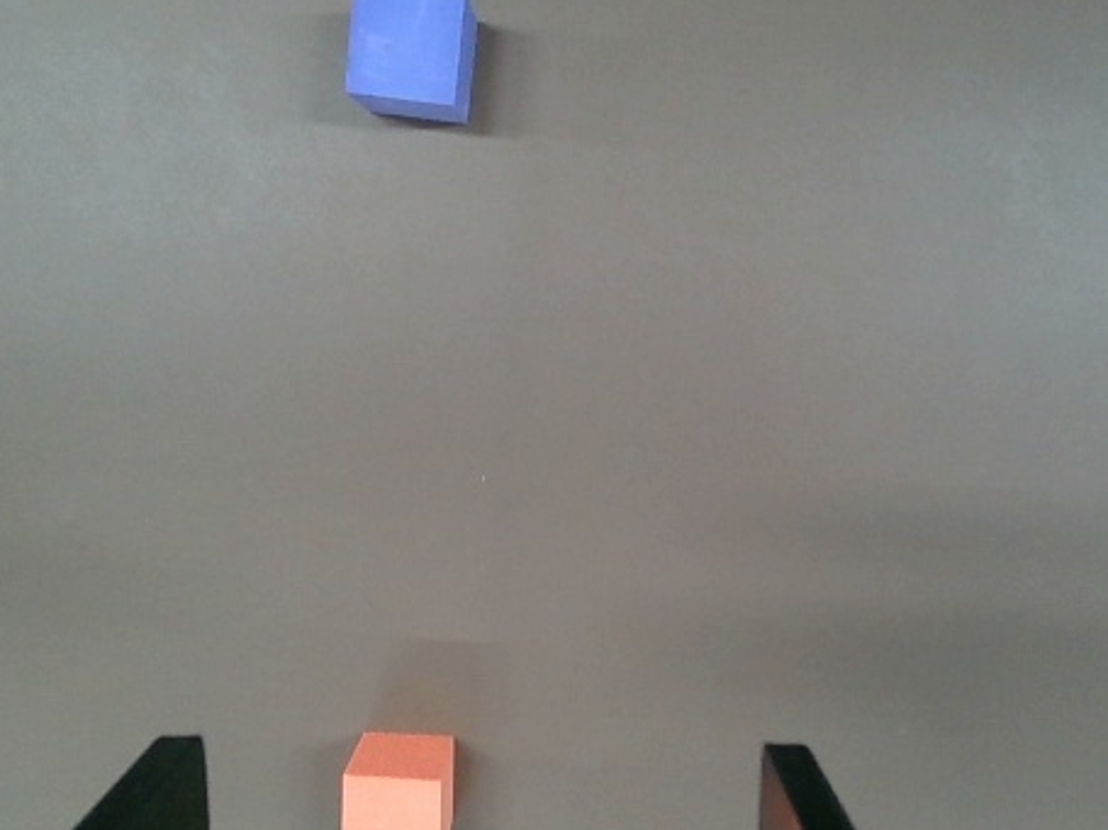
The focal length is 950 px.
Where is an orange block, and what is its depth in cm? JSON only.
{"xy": [398, 780], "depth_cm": 56.8}
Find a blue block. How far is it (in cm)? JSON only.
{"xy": [410, 30], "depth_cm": 50.1}
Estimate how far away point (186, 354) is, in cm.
58.8
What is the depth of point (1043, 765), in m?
0.616
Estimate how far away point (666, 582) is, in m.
0.604
